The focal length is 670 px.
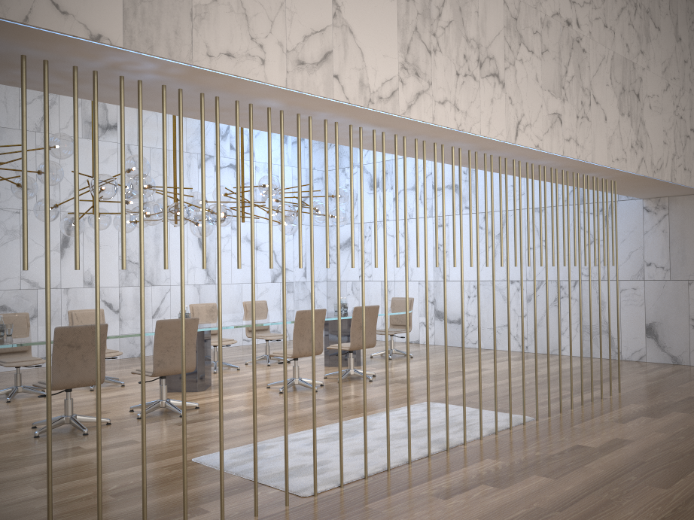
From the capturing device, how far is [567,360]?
10.5m

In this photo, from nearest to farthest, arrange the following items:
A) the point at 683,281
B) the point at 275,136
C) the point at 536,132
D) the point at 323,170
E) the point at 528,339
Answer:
1. the point at 536,132
2. the point at 683,281
3. the point at 528,339
4. the point at 275,136
5. the point at 323,170

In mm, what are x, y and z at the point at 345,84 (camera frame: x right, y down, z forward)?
(-7, -1097, 4183)

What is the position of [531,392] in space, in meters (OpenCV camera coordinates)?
(2.16, 1.55, 7.82)

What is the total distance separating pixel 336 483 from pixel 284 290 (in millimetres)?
1405

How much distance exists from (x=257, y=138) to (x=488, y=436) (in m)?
9.49

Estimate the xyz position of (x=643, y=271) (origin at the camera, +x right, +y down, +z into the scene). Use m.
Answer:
(4.55, 0.17, 10.24)

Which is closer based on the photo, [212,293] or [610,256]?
[610,256]

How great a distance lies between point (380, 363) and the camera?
10.4m

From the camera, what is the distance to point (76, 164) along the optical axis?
3.22 metres

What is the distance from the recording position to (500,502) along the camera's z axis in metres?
4.12

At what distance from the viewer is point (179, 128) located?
3.63 metres

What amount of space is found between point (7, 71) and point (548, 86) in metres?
4.48

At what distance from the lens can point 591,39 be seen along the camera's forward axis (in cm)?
674

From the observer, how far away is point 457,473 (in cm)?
472

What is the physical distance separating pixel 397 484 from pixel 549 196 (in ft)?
26.0

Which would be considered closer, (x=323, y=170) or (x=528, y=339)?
(x=528, y=339)

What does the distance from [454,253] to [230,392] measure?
3.89m

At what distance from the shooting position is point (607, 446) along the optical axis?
5.38m

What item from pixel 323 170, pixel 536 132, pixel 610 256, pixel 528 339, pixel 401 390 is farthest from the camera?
pixel 323 170

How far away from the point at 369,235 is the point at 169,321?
7912 millimetres

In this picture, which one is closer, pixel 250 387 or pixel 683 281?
pixel 250 387

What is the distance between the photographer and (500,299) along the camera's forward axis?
472 inches
